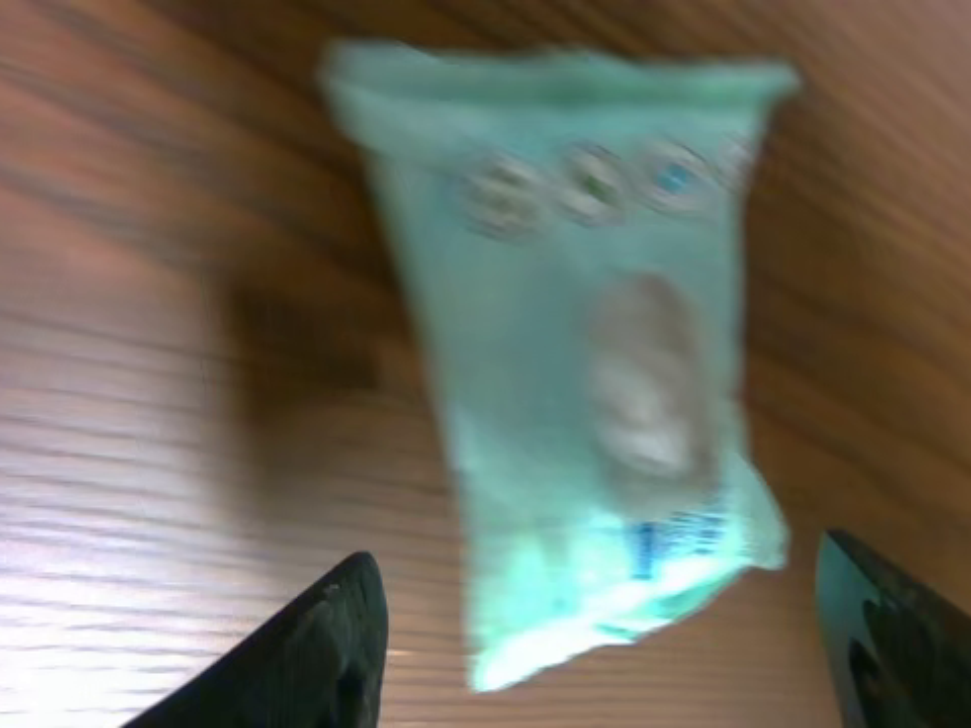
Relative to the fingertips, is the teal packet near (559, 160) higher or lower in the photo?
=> higher
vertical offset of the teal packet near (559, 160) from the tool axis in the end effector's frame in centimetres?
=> up by 5.4 cm
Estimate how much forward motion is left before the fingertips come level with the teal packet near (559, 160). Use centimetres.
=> 5.6 cm
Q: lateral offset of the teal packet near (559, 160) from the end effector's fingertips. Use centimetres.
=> left by 0.5 cm
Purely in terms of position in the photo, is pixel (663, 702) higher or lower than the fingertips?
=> lower
